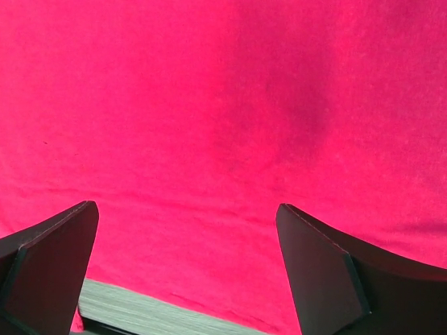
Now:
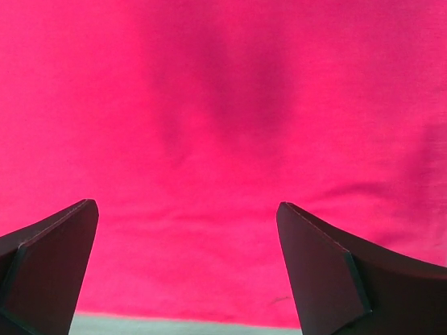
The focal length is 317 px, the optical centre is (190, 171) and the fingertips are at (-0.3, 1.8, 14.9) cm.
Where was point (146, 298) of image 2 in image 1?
[195, 290]
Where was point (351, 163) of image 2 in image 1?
out of view
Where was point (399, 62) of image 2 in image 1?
out of view
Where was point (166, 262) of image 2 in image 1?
[225, 259]
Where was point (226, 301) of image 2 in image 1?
[275, 311]
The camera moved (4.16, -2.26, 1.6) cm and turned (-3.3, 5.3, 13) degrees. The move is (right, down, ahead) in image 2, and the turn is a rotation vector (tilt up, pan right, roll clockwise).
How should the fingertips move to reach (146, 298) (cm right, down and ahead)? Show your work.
In image 1: (195, 290)
Lens distortion: small
With the camera's turn undone = (195, 290) rotated by (3.3, -5.3, -13) degrees = (190, 269)
Shift in x = 190 - 146 = 44 px
Pixels from centre = 190 - 190 = 0 px
Depth = (focal length * move right - pixels from centre * move ahead) / shift = (317 * 4.16 - 0 * 1.6) / 44 = (1318.72 - 0) / 44 = 1318.72 / 44 = 30.0 cm
Right of the camera = (x - centre x) * depth / focal length = (146 - 190) * 30.0 / 317 = -4.2 cm
Down from the camera = (y - centre y) * depth / focal length = (298 - 171) * 30.0 / 317 = 12.0 cm
Offset = (right, down, depth) - fingertips = (-4.2, 12.0, 30.0) - (-0.3, 1.8, 14.9) = (-3.9, 10.2, 15.1) cm
Between the fingers? no
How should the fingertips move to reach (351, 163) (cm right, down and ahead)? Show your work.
In image 1: out of view, so can't triangulate
Depth: about 20.4 cm
Right of the camera: about 10.5 cm
Down from the camera: about -0.6 cm
Offset = (right, down, depth) - fingertips = (10.5, -0.6, 20.4) - (-0.3, 1.8, 14.9) = (10.8, -2.4, 5.5) cm
Between the fingers? no
